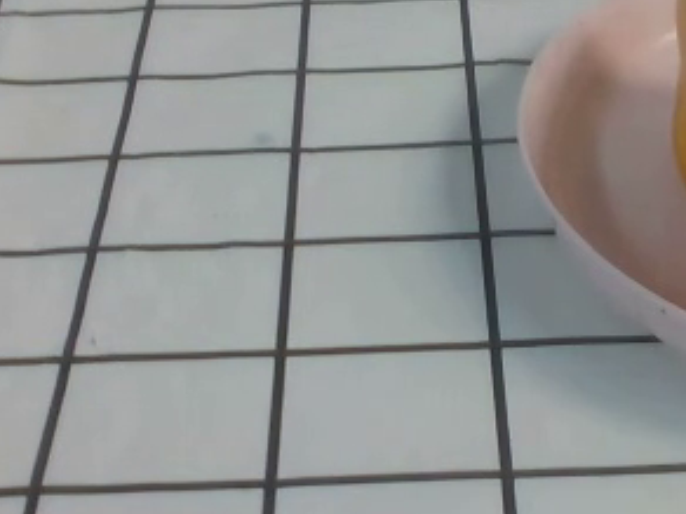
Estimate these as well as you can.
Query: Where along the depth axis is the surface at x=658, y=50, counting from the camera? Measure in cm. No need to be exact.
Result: 40 cm
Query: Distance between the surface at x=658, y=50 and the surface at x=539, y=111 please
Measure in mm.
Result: 58 mm
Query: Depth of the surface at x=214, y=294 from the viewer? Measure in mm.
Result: 342 mm
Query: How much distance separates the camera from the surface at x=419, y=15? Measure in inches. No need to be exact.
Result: 17 in
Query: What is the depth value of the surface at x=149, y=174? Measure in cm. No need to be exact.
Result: 38 cm
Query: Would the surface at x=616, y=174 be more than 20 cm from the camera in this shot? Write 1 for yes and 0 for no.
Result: 1
